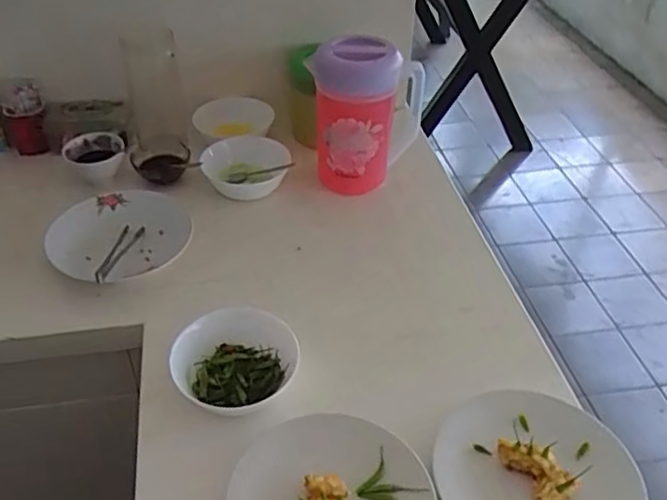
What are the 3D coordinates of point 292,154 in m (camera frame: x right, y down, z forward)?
(-0.066, -0.152, 1.029)

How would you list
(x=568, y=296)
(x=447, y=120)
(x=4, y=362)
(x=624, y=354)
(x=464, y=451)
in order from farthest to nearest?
(x=447, y=120)
(x=568, y=296)
(x=624, y=354)
(x=4, y=362)
(x=464, y=451)

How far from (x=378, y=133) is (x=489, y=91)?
4.987 ft

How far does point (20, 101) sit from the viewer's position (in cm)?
104.0

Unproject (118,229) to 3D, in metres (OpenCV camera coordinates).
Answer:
(-0.318, -0.031, 0.947)

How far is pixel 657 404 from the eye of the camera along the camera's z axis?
165.3 centimetres

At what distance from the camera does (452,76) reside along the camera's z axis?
7.620 ft

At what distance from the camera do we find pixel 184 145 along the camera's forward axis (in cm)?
105.1

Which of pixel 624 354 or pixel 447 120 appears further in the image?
pixel 447 120

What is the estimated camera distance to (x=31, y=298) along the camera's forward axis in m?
0.983

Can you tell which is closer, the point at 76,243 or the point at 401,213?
the point at 76,243

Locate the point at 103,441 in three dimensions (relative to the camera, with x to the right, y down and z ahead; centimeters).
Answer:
(-37.0, 30.8, 102.2)

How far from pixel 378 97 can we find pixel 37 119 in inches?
22.44

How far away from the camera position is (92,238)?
0.913 meters

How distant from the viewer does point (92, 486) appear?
1094mm

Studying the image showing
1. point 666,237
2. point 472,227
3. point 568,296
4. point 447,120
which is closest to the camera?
point 472,227

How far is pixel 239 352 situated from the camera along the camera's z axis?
2.534 ft

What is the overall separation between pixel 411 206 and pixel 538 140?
5.851 ft

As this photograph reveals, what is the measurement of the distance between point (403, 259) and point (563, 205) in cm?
156.8

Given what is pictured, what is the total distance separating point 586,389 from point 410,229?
39.75 inches

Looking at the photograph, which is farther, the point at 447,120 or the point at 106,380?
the point at 447,120

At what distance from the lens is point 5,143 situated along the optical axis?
1.068 m

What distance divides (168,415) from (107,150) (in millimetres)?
493
